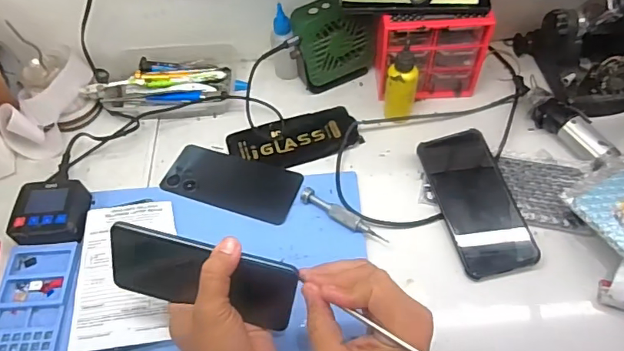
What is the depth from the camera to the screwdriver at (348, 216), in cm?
51.8
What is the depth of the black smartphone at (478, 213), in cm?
51.3
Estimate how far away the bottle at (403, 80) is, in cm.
56.6
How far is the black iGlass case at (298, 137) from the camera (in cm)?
59.8
